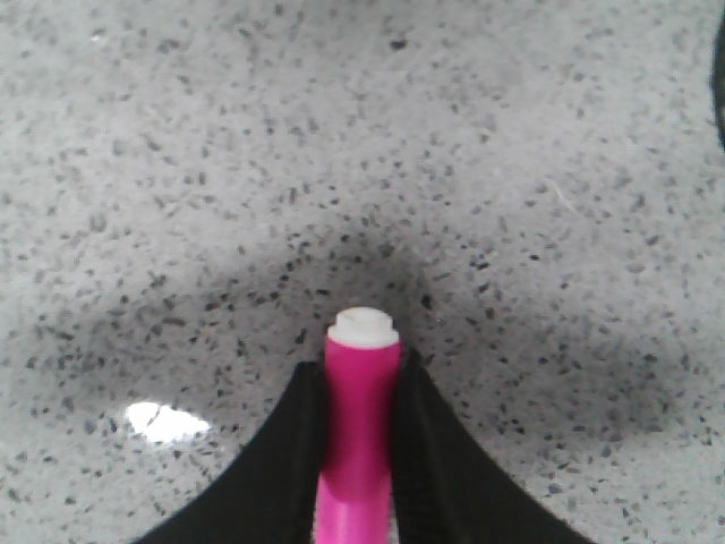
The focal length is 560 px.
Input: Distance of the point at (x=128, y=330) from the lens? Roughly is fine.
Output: Around 121 millimeters
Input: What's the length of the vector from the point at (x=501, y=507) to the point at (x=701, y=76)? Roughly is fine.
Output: Around 101 millimeters
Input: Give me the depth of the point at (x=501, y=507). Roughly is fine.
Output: Around 69 millimeters
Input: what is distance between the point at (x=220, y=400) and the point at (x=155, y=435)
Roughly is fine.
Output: Around 16 millimeters
